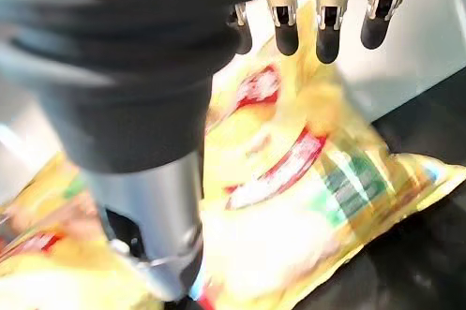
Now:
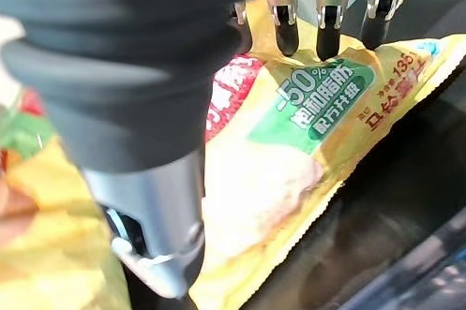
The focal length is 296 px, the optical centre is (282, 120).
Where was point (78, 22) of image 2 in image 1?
on the gripper
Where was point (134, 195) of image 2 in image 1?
on the gripper
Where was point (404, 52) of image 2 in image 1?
[408, 179]
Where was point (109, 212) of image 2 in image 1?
on the gripper
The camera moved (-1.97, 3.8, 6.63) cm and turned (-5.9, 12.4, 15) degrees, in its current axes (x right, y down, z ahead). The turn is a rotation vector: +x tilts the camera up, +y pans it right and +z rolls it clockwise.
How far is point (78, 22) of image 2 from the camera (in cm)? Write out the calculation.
Same point in image 1: it moves with the camera, so can't triangulate
Depth by eye ≈ 4.5 cm
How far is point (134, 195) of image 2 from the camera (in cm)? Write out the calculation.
Same point in image 1: it moves with the camera, so can't triangulate
Depth by eye ≈ 6.4 cm
